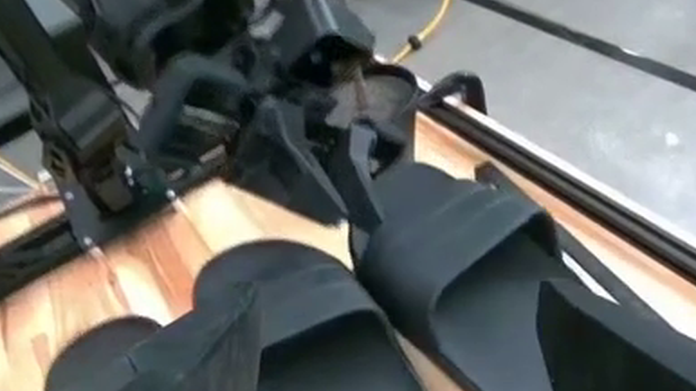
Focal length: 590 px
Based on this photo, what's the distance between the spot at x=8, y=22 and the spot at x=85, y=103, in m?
Roughly 0.100m.
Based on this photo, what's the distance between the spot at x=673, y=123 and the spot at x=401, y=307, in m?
Roughly 1.895m.
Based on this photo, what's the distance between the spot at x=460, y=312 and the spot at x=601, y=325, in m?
Roughly 0.263m.
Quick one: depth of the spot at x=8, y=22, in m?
0.536m.
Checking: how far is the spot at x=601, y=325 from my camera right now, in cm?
Its depth is about 8.4cm.
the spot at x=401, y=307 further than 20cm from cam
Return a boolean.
True
